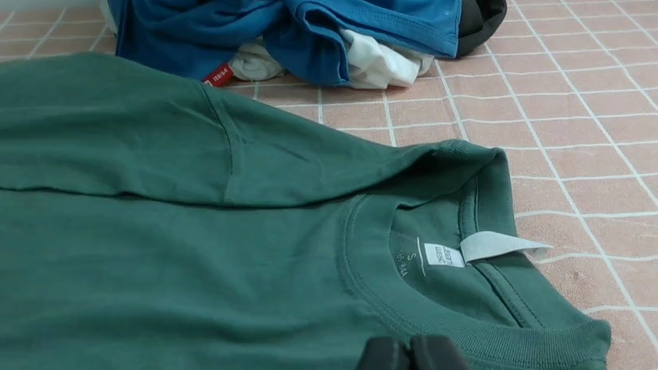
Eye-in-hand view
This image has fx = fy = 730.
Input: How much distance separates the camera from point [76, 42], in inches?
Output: 26.0
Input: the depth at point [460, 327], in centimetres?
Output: 33.6
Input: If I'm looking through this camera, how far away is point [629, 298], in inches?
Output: 13.7
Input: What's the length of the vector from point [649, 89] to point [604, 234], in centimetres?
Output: 20.2
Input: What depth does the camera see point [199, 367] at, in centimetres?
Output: 32.9
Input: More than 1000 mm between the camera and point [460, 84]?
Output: No.
